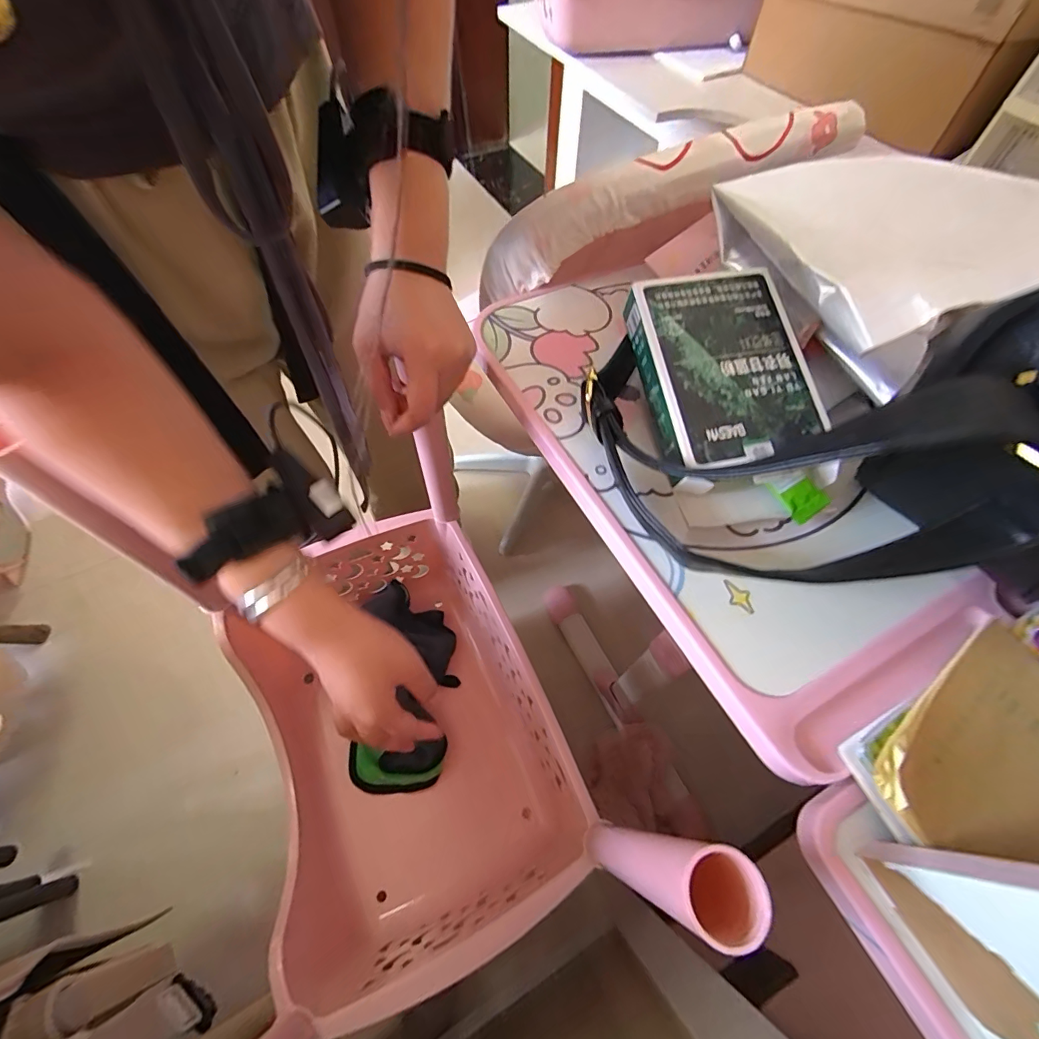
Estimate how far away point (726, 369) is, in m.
0.31
